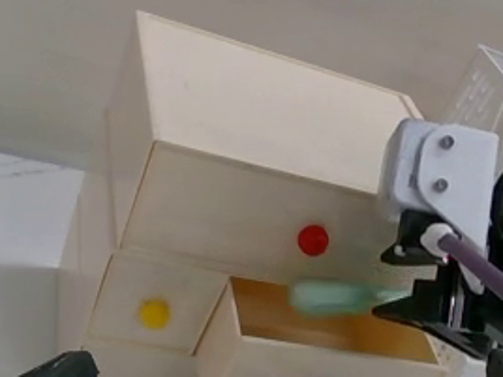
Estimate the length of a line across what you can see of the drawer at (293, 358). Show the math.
Real size ≈ 16.4 cm
Edges: (198, 347), (444, 376)
Apparent size = sqrt((444 - 198)^2 + (376 - 347)^2) = 248 px
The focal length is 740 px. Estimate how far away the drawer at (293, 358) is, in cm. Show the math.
Distance from the camera = focal length * real size / apparent size = 740 * 16.4 / 248 = 48.9 cm
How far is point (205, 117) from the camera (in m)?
0.427
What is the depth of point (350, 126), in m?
0.506
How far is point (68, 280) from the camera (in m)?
0.571
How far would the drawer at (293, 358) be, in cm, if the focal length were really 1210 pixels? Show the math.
Distance from the camera = focal length * real size / apparent size = 1210 * 16.4 / 248 = 80.0 cm
